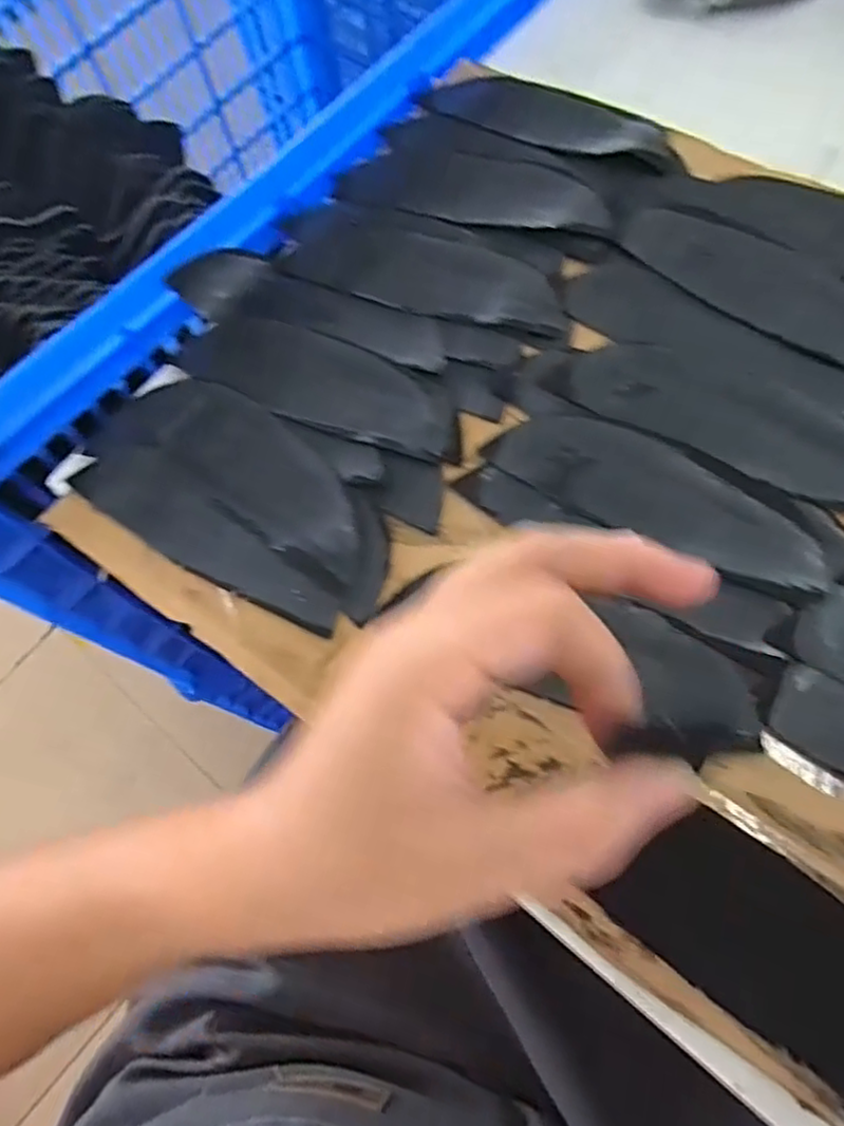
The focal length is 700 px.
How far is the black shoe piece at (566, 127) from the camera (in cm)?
37.5
